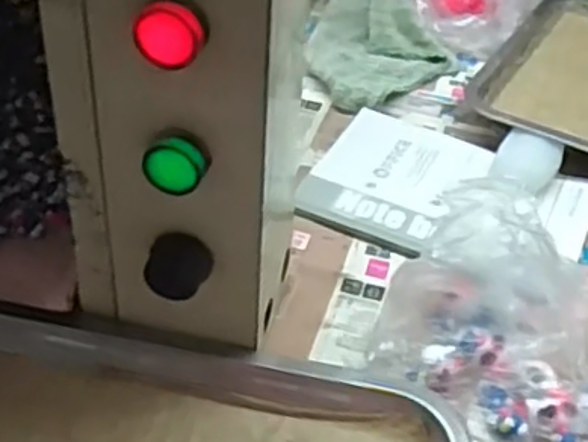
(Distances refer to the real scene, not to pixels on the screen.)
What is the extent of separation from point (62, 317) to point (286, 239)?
131 millimetres

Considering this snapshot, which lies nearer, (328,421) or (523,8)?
(328,421)

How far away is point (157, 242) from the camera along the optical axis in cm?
43.3

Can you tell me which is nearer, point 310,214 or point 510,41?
point 310,214

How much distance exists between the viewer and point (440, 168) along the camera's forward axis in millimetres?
626

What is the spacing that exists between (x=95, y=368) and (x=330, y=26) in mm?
402

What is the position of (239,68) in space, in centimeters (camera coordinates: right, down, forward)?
(-2.3, -6.4, 36.2)

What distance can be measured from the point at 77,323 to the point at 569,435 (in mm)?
273

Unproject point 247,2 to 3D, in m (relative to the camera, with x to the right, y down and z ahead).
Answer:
(-0.019, -0.088, 0.343)

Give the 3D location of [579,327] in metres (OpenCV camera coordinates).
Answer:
(0.157, 0.059, 0.465)

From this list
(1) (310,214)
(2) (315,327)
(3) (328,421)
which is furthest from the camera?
(1) (310,214)

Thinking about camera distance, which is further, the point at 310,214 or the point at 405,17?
the point at 405,17

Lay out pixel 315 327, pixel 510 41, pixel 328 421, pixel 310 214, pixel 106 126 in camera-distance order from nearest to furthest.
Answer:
pixel 106 126 < pixel 328 421 < pixel 315 327 < pixel 310 214 < pixel 510 41

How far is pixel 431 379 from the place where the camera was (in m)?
0.47

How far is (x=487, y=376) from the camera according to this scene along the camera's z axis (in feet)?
1.56

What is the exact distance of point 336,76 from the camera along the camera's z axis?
0.69m

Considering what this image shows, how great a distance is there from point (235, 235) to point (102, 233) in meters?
0.07

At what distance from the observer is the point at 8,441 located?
1.443 ft

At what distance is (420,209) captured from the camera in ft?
1.94

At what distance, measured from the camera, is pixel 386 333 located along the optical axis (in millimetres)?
473

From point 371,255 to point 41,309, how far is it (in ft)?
0.67

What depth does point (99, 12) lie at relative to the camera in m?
0.37

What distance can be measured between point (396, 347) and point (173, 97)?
0.614ft
